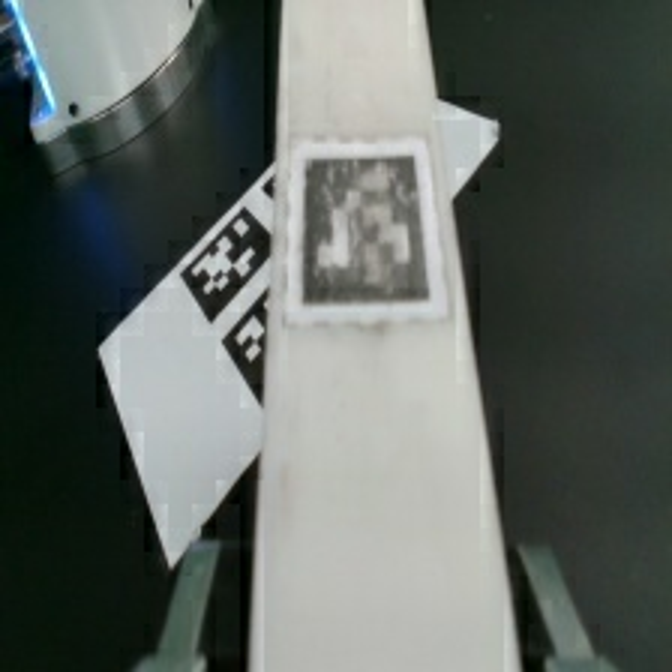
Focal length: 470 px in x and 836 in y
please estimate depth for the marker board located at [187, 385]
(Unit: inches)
The camera is 9.5in from the marker board located at [187, 385].
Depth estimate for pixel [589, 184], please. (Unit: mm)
221mm.
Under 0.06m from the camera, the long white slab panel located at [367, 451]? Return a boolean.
false
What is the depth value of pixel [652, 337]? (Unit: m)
About 0.173m.
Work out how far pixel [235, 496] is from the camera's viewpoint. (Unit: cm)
The depth is 19.8cm.
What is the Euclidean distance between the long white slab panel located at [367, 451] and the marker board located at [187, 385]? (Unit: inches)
About 7.4in, straight-line.
